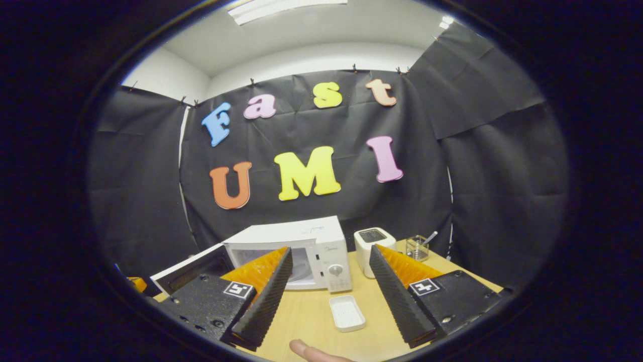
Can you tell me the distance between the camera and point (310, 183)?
895mm

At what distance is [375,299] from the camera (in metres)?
0.347

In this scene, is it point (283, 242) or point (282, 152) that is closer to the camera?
point (283, 242)

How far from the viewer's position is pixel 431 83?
2.257 feet

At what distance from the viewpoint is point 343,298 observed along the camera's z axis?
0.367 meters

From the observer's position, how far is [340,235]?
0.445 meters

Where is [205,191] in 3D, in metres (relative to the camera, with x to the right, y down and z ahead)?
(-0.733, 0.050, 0.801)

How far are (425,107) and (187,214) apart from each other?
5.986 ft

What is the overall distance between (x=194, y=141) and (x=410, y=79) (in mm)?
1708

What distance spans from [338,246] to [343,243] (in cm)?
1.5

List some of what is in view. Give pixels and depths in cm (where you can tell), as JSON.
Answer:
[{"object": "glass utensil holder", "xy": [417, 247]}, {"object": "small empty white dish", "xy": [347, 312]}, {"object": "microwave", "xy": [321, 241], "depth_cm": 40.5}, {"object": "white appliance", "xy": [371, 241]}]

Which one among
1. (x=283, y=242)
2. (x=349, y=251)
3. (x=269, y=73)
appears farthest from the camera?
(x=269, y=73)

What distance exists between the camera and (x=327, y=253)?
39.9 centimetres

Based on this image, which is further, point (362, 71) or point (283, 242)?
point (362, 71)

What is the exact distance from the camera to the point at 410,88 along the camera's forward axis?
0.884 m

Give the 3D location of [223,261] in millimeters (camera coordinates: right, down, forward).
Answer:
(-325, 283, 390)

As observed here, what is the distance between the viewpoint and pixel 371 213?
0.877m

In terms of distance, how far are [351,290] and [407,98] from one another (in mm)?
1310
